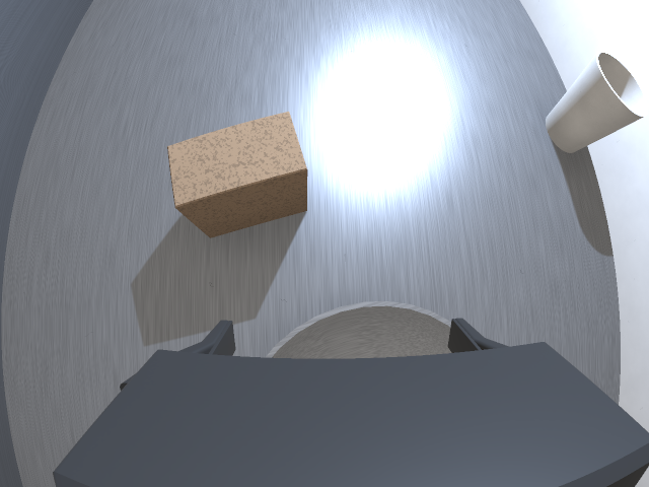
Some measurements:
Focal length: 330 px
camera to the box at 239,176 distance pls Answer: 184mm
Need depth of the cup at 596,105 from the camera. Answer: 215mm
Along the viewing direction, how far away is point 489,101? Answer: 302mm
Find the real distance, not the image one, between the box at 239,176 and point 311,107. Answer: 138mm
